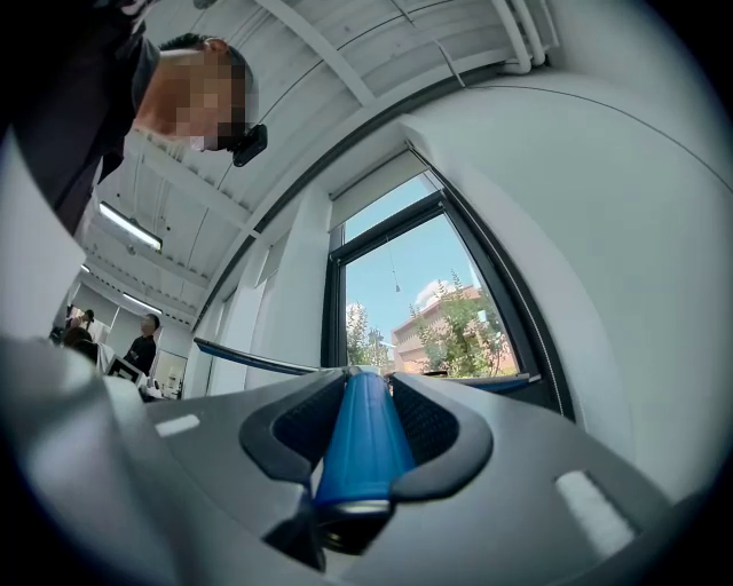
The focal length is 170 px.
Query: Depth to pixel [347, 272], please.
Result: 1.029 metres
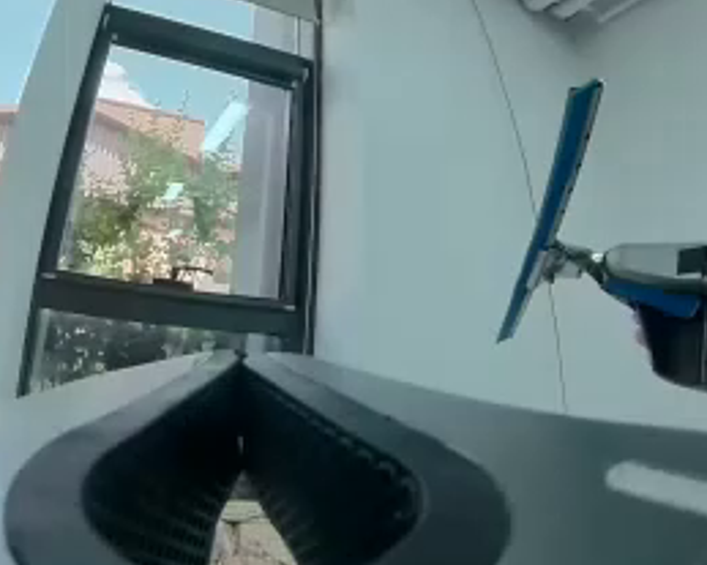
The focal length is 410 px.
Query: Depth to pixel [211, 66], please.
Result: 1.130 metres
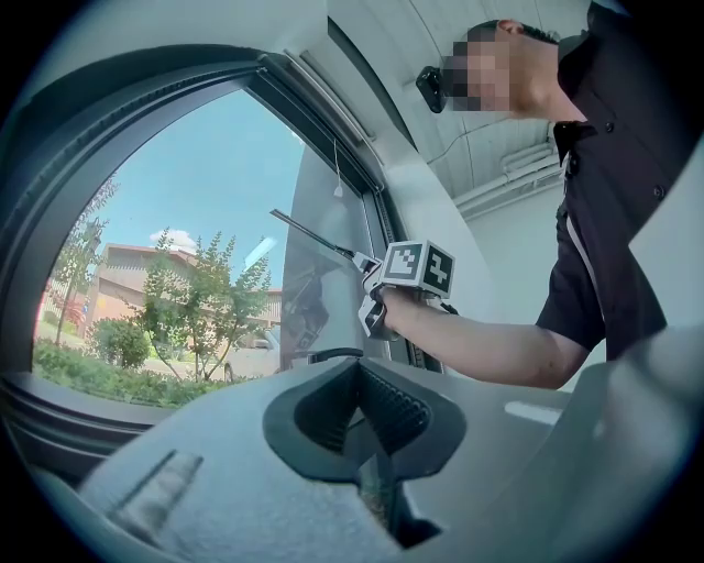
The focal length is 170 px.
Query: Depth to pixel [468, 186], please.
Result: 1.799 metres
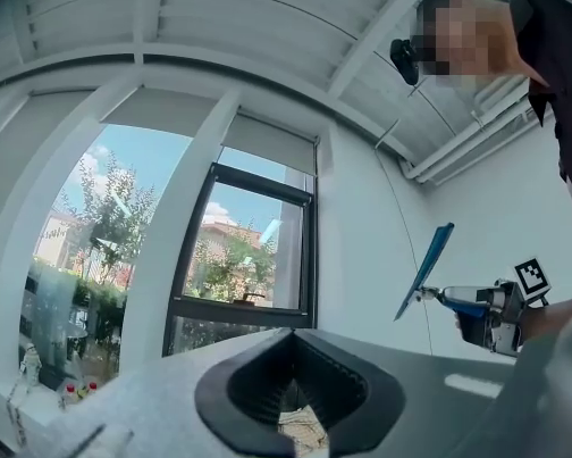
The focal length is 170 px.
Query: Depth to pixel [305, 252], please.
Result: 1.063 metres
